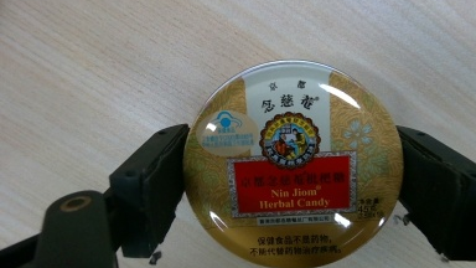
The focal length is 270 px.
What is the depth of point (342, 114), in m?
0.069
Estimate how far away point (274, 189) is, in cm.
7.3
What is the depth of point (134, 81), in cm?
10.5
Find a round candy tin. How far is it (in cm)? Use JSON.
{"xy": [294, 159], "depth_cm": 7.1}
